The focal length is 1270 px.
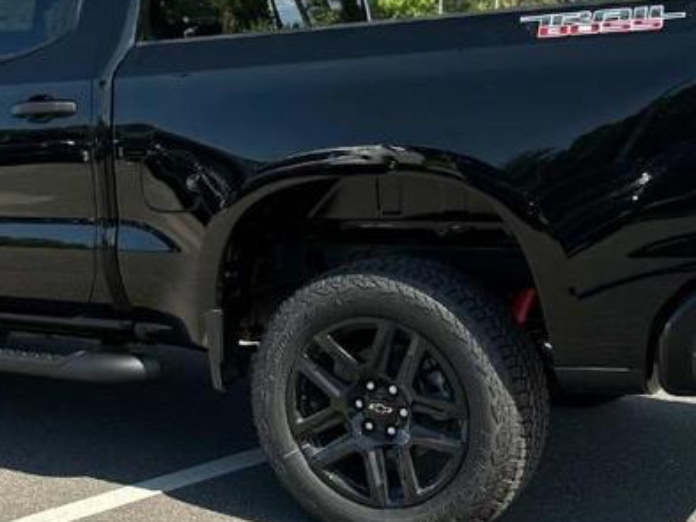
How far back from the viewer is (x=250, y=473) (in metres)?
4.54

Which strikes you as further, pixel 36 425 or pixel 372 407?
pixel 36 425

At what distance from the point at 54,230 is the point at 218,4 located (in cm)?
103

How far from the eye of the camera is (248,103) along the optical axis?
3.80m

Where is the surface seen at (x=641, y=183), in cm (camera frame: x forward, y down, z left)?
(337, -20, -74)

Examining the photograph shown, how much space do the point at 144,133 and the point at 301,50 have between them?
1.98 ft

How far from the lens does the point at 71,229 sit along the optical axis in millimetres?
4195

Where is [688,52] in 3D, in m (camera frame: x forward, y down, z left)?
(3.28, -0.52, -0.83)

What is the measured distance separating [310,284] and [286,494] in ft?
2.78

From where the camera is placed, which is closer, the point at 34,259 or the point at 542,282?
the point at 542,282

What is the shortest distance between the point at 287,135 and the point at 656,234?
3.50 feet

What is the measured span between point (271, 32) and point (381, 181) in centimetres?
56

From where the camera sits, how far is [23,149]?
4.21 m

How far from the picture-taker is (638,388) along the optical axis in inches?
141

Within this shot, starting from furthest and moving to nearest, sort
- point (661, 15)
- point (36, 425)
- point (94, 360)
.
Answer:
point (36, 425) → point (94, 360) → point (661, 15)

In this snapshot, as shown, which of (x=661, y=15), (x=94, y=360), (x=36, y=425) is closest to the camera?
(x=661, y=15)

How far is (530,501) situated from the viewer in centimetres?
429

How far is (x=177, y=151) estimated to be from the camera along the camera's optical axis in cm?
394

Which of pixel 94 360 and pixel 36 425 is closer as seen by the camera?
pixel 94 360

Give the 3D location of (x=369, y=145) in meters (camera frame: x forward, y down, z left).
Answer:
(3.63, -0.33, -0.06)

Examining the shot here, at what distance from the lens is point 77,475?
14.6 feet

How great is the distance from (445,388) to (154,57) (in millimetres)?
1387

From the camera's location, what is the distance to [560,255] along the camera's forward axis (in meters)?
3.50
